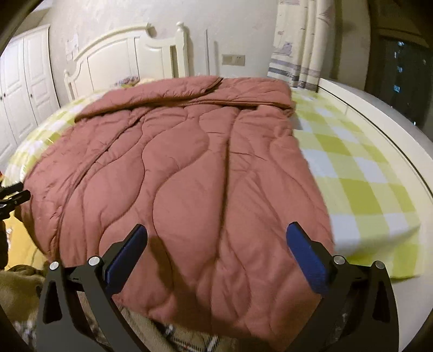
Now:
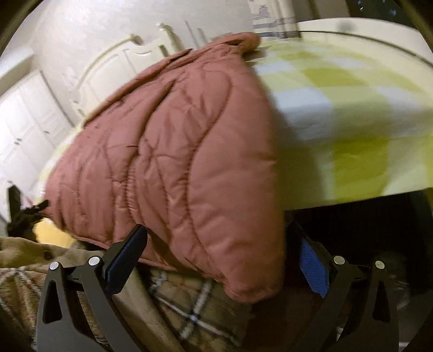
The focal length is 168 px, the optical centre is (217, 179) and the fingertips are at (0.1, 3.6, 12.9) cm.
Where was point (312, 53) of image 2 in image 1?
[340, 141]
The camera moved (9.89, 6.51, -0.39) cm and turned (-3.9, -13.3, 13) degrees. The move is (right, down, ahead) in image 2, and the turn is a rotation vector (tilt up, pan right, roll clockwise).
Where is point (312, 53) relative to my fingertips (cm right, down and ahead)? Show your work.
Match in image 1: (340, 141)
Lens distortion: too large to triangulate
Depth ≈ 16.3 cm
Right of the camera ≈ 13.8 cm
Down from the camera ≈ -18.5 cm
Offset = (right, down, depth) − fingertips = (13.8, -18.5, 16.3) − (0.1, 3.6, 12.9) = (13.7, -22.1, 3.4) cm
Between the fingers? no
